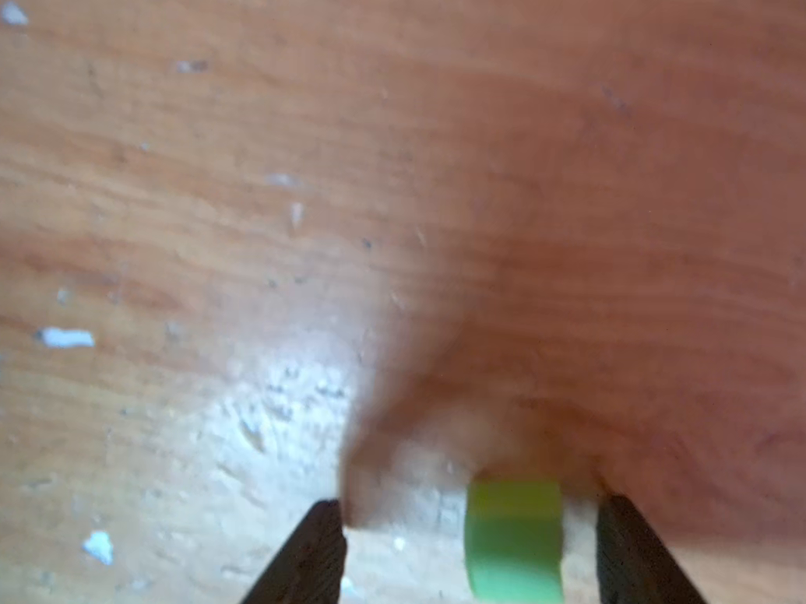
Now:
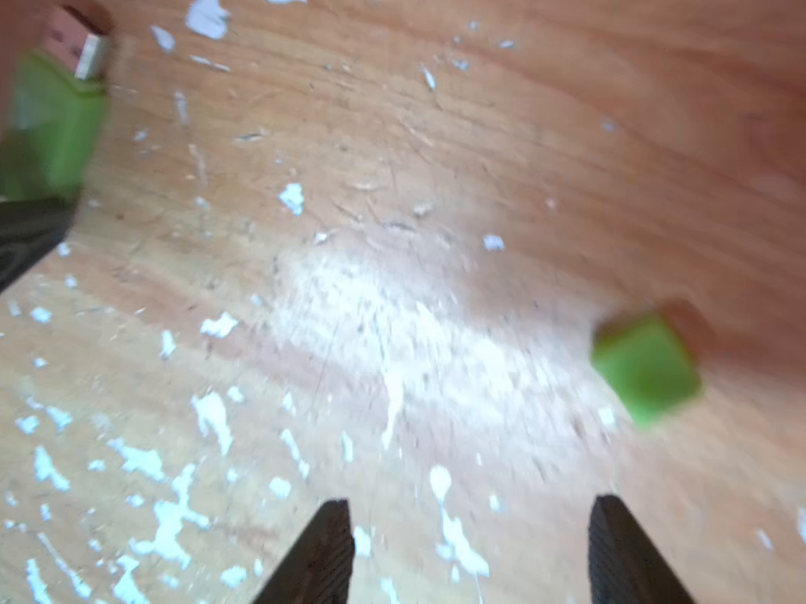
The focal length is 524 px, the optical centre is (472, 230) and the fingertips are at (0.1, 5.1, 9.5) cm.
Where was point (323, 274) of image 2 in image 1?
out of view
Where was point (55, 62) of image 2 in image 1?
out of view
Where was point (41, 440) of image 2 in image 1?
out of view
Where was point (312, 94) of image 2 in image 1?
[111, 439]
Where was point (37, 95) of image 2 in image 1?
out of view
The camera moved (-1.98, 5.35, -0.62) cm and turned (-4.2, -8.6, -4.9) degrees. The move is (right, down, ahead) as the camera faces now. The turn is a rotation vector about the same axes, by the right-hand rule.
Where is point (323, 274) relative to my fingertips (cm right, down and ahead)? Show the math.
In image 1: out of view, so can't triangulate
Estimated depth ≈ 13.2 cm
Right of the camera = (x − centre x) × depth / focal length = (323 − 472) × 13.2 / 524 = -3.8 cm
Down from the camera = (y − centre y) × depth / focal length = (274 − 230) × 13.2 / 524 = 1.1 cm
From the fingertips = (right, down, depth) − fingertips = (-3.8, 1.1, 13.2) − (0.1, 5.1, 9.5) = (-3.9, -4.0, 3.7) cm
Would the fingertips close on that exact spot? no
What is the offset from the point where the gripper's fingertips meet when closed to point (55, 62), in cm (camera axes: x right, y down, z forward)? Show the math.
In image 1: out of view, so can't triangulate
Estimated depth ≈ 12.7 cm
Right of the camera ≈ -10.1 cm
Down from the camera ≈ -3.8 cm
From the fingertips = (right, down, depth) − fingertips = (-10.1, -3.8, 12.7) − (0.1, 5.1, 9.5) = (-10.2, -8.9, 3.2) cm
Would the fingertips close on that exact spot? no
